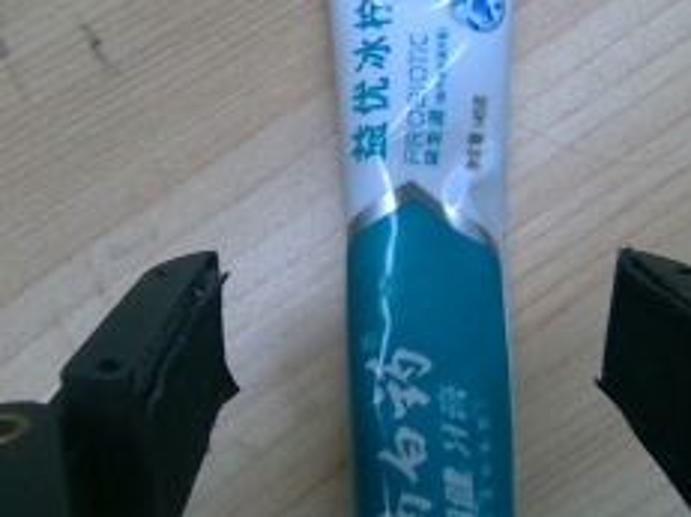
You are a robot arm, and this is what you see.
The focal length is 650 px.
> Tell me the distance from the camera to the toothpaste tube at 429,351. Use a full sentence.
The toothpaste tube at 429,351 sits 0.12 meters from the camera.
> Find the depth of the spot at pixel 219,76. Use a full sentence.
In camera coordinates, the spot at pixel 219,76 has a depth of 0.15 meters.
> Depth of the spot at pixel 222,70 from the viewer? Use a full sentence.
From the viewpoint of this photo, the spot at pixel 222,70 is 0.15 meters away.
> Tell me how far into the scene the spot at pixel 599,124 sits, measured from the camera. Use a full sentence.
Relative to the camera, the spot at pixel 599,124 sits at a depth of 0.15 meters.
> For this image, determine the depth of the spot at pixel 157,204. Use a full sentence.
In camera coordinates, the spot at pixel 157,204 has a depth of 0.15 meters.
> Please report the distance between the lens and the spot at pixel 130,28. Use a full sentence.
From the look of it, the spot at pixel 130,28 is 0.16 meters from the camera.
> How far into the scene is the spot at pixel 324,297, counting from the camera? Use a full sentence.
Seen from the camera, the spot at pixel 324,297 lies at a depth of 0.15 meters.
